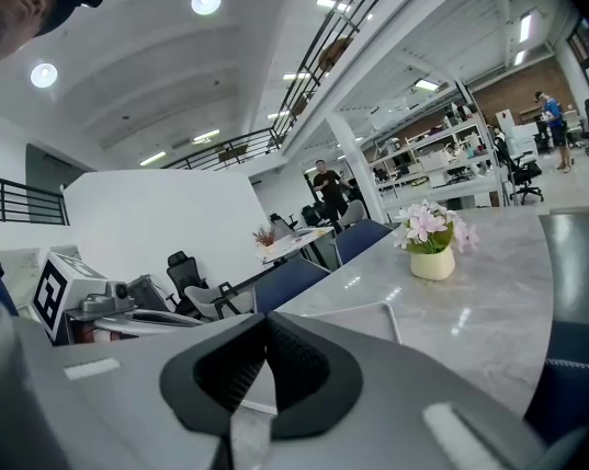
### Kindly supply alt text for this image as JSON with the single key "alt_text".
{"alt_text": "Wide-angle view past a dark gripper in a bright, open workspace with tables, chairs, shelving and people in the background."}

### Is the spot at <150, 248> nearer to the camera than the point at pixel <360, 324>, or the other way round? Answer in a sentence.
It's the point at pixel <360, 324>.

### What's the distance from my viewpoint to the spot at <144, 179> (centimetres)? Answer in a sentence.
The depth is 232 centimetres.

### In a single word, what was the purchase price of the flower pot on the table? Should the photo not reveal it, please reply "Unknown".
Unknown

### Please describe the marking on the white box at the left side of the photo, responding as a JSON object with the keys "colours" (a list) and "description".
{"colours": ["black", "white"], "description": "a blocky square pattern resembling a fiducial marker"}

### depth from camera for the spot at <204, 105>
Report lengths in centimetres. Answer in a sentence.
The spot at <204, 105> sits about 425 centimetres away.

